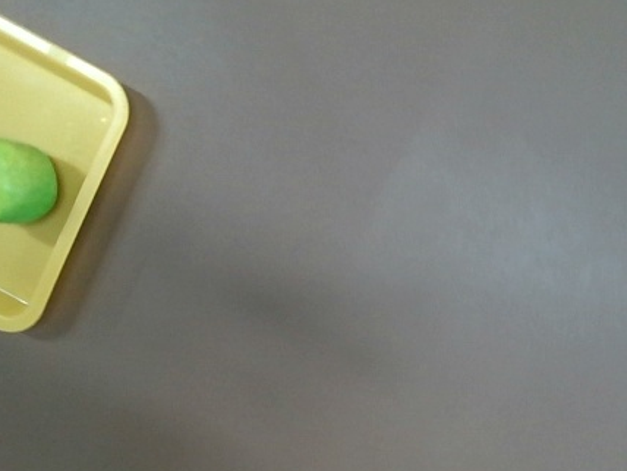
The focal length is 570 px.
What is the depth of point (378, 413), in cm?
54.9
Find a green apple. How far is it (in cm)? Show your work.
Location: (3, 178)
Opposite edges: (3, 140), (3, 222)
Apparent size = 222 - 140 = 82 px
Actual size ≈ 7.0 cm
Distance = focal length · actual size / apparent size = 570 · 7.0 / 82 = 48.7 cm
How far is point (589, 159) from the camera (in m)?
0.507
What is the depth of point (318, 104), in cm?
52.0
